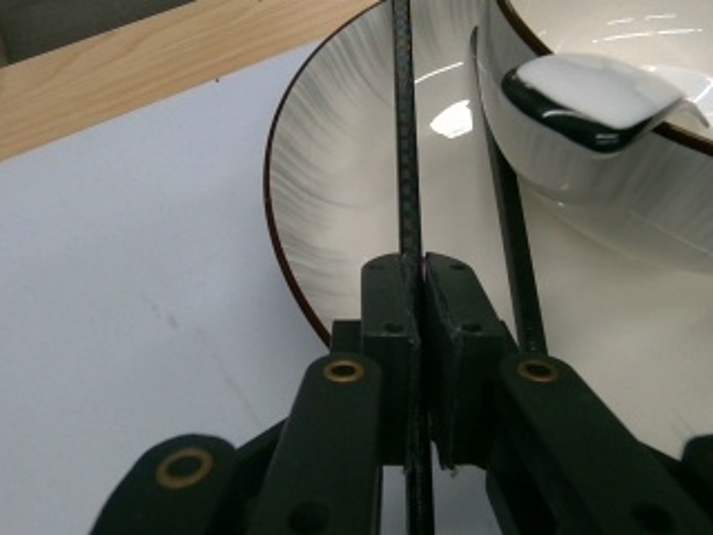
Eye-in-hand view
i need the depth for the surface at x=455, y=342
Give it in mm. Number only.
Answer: 72
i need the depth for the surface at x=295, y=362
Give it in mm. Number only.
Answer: 137
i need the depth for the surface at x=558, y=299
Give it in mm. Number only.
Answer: 134
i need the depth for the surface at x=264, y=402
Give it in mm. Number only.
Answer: 132
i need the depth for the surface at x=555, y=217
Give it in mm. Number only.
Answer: 146
